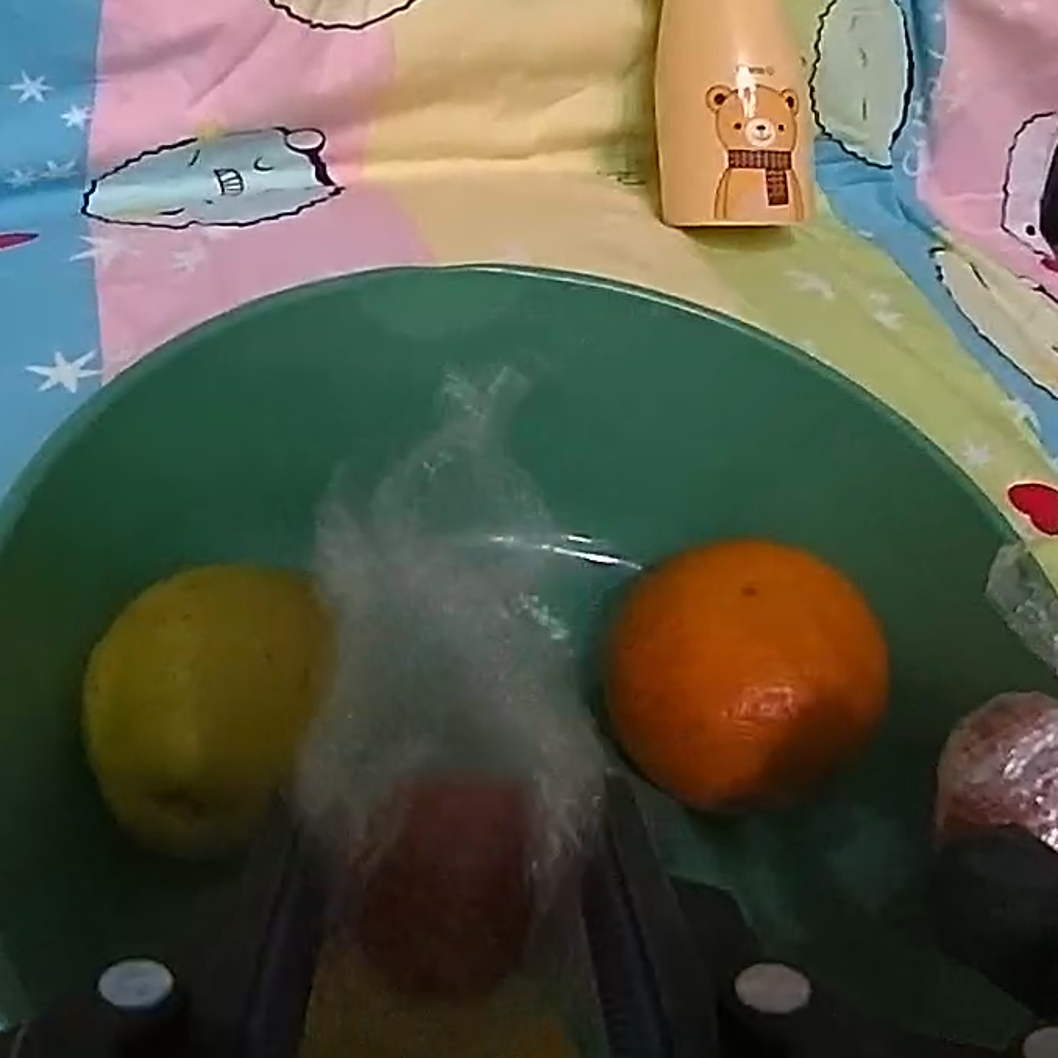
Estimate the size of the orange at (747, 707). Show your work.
Actual size ≈ 5.8 cm
Edges: (747, 540), (747, 809)
Apparent size = 809 - 540 = 269 px
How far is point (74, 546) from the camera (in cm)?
16.0
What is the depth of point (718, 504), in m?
0.229
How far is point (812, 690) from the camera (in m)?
0.186
